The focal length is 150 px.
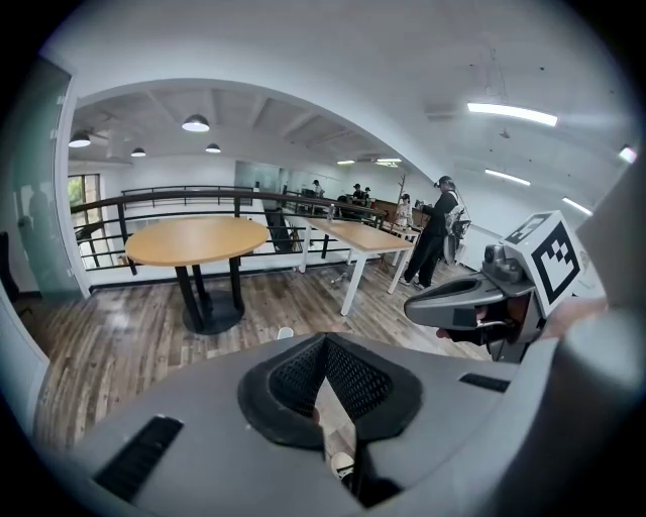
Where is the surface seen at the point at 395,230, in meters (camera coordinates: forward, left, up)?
(2.851, -1.415, 0.546)

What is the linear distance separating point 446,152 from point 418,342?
5.294 metres

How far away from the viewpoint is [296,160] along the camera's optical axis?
22.129ft

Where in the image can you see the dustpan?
(285, 332)

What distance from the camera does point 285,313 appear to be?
1.372m

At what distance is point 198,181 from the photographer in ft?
16.250

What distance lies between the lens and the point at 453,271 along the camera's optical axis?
3662 mm

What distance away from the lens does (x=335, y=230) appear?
151.1 cm

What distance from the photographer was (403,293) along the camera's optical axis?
2100 mm

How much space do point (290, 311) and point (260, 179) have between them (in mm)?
7557

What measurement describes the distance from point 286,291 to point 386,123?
311.9 cm

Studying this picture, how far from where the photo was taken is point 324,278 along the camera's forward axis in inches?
82.85

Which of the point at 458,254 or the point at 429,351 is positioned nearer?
the point at 429,351

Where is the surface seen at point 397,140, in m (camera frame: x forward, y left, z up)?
(2.268, -1.362, 2.192)

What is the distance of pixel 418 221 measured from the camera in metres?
5.577

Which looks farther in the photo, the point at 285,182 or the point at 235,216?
the point at 285,182

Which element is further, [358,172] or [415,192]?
[358,172]

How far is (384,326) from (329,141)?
22.297ft
